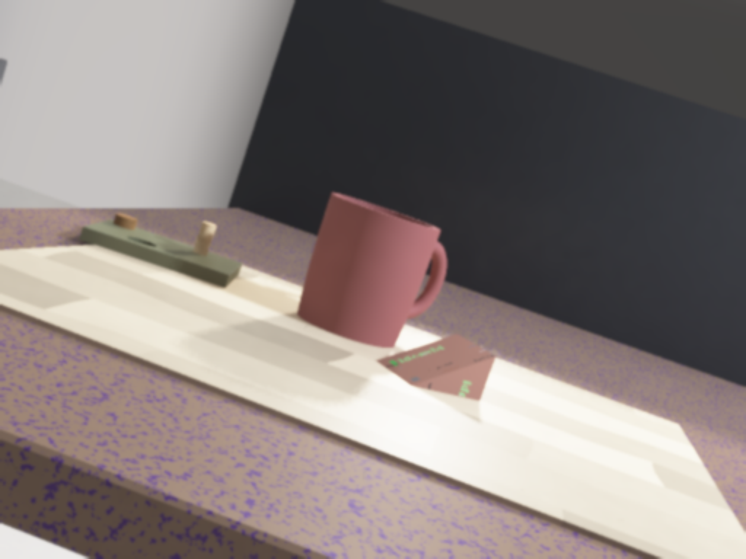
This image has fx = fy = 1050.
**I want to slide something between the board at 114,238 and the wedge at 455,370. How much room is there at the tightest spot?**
0.12m

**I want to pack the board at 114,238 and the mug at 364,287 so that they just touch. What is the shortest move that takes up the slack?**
0.05m

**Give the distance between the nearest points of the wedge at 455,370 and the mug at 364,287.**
0.04m

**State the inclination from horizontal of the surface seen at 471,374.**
89 deg

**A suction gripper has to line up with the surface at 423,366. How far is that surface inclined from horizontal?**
30 deg

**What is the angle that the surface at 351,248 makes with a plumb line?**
1 deg

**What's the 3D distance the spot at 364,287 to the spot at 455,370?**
0.09m

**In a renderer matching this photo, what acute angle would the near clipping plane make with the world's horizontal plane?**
84 deg

